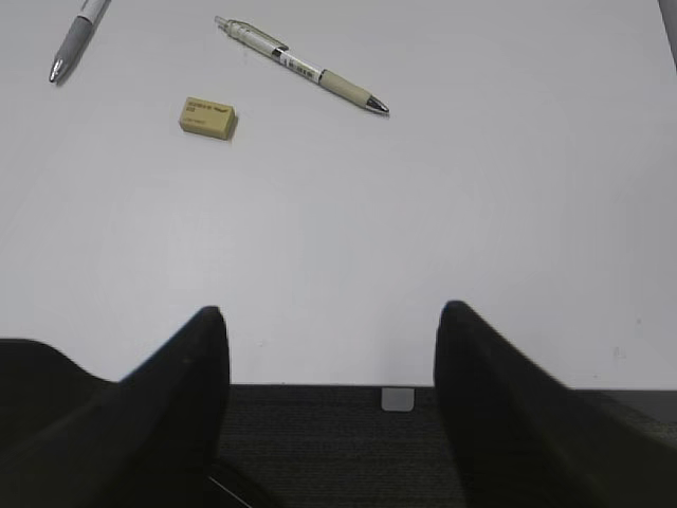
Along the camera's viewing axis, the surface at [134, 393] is 8.2 cm out.
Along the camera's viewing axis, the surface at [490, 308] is 32.2 cm out.
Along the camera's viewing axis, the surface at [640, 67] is 39.2 cm out.
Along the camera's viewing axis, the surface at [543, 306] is 32.4 cm out.
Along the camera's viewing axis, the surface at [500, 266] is 33.2 cm out.
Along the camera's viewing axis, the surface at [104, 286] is 31.7 cm out.
